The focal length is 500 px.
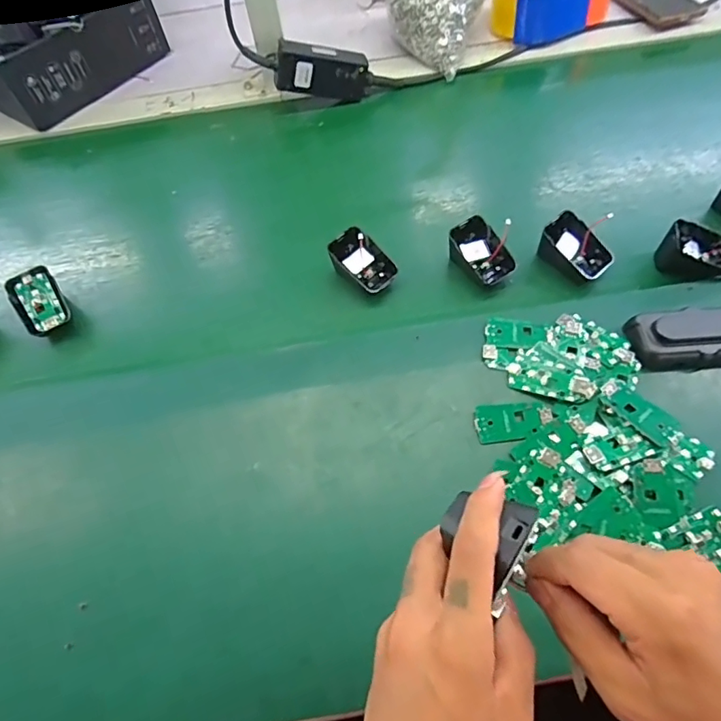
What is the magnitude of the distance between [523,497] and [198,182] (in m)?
0.544

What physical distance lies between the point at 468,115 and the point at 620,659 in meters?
0.733

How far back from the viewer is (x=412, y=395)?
450mm

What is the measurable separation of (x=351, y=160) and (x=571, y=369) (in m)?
0.450

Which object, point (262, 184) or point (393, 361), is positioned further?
point (262, 184)

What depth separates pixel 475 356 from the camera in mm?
462

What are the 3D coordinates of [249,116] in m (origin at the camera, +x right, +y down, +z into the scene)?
(-0.151, -0.334, 0.687)

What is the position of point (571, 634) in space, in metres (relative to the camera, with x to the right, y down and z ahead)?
(0.098, 0.128, 0.235)

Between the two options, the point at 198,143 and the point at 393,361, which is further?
the point at 198,143

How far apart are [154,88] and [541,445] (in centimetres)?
71.4

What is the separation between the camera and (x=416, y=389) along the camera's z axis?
45.3 cm

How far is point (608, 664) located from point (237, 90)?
2.464ft

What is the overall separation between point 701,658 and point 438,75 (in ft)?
2.360

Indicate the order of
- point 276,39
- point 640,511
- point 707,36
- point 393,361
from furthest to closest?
point 707,36 → point 276,39 → point 393,361 → point 640,511

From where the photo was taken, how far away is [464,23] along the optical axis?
0.680 metres

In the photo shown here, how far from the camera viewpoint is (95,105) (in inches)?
28.01

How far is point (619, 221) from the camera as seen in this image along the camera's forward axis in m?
0.545

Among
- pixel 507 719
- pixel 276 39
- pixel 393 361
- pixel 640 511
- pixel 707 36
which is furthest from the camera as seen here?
pixel 707 36

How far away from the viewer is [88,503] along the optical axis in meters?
0.435

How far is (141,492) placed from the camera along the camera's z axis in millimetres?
456

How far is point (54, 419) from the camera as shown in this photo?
469mm

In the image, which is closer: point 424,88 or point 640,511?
point 640,511

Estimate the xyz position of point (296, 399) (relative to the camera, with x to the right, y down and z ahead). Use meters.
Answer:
(-0.057, 0.035, 0.449)
